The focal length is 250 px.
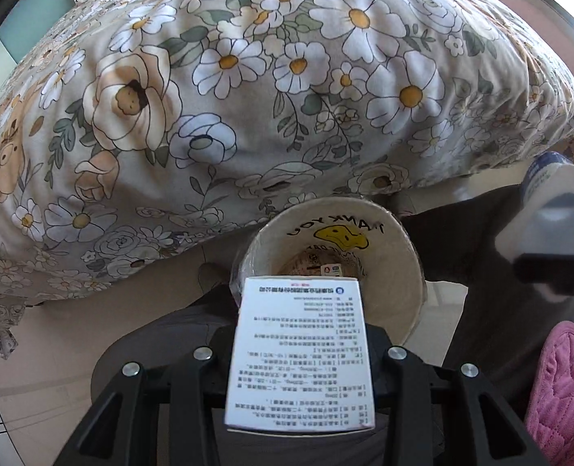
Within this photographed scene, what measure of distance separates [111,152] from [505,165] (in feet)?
1.957

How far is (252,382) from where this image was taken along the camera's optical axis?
0.201ft

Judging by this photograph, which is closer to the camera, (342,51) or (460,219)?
(342,51)

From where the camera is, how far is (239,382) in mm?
61

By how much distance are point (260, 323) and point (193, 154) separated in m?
0.140

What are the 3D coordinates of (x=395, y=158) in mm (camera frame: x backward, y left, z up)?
(-261, -124, 89)

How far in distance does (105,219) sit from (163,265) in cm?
48.0

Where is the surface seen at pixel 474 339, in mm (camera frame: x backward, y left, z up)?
(-221, -229, -130)

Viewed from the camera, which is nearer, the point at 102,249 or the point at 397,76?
the point at 397,76

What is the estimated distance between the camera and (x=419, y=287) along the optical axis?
311 millimetres

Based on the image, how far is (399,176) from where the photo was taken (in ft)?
0.987

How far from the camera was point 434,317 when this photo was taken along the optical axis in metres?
0.580

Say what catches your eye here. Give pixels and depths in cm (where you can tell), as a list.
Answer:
- floral quilt (259, 97): 15.3 cm
- pink quilted garment (564, 402)
- cup (544, 174)
- white medicine box (300, 353): 6.8 cm
- white bin (397, 259): 36.1 cm

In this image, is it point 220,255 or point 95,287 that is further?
point 220,255

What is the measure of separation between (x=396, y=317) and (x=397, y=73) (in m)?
0.331

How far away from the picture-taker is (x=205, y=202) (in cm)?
23.4

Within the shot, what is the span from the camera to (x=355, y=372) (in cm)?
6.3

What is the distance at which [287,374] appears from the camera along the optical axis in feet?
0.207
